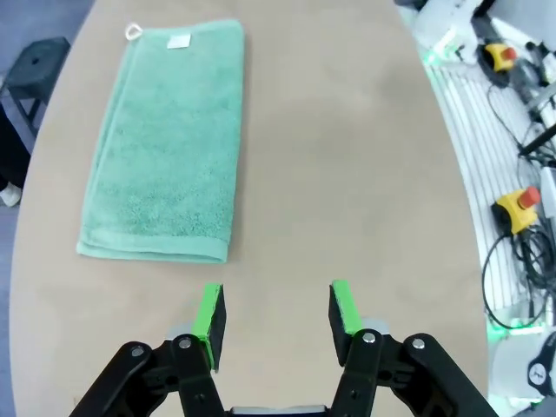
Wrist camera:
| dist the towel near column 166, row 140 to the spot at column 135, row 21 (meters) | 0.259 |
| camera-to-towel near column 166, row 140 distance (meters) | 0.353 |
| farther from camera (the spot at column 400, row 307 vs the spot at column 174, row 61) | spot at column 174, row 61 |
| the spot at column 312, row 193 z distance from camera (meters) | 0.359 |
